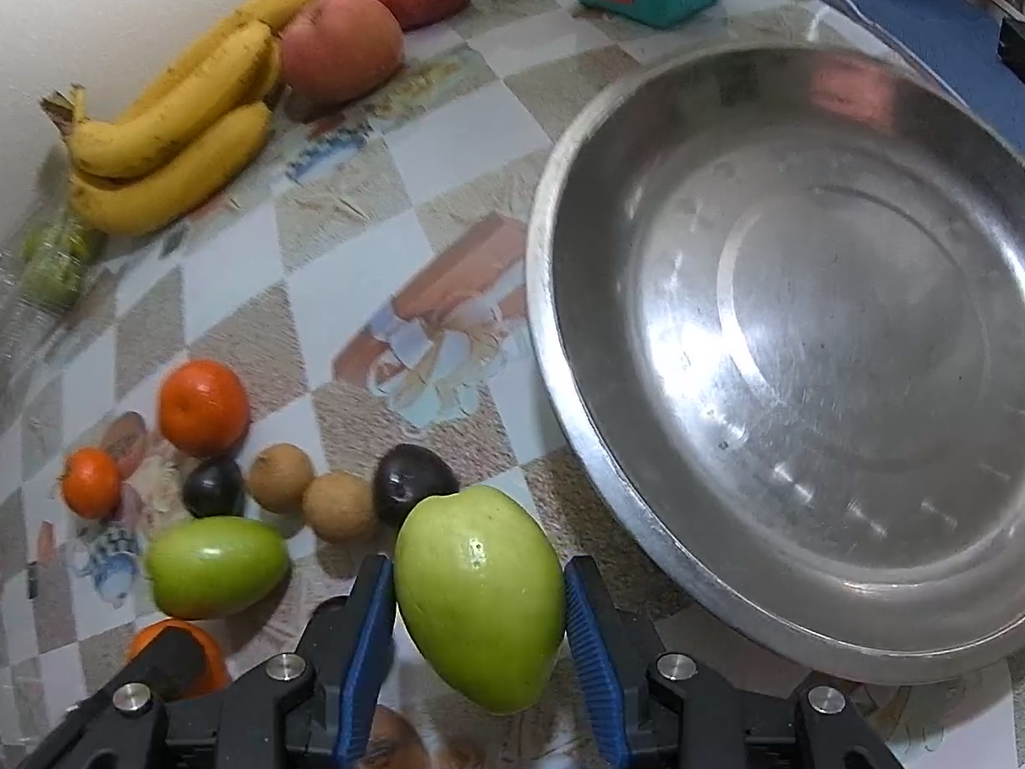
Vertical direction in the photo, the pale green fruit at (478, 571) to the steel bowl at (825, 342): up.
Horizontal move in the image needed to bring the steel bowl at (825, 342) to the pale green fruit at (478, 571): left.
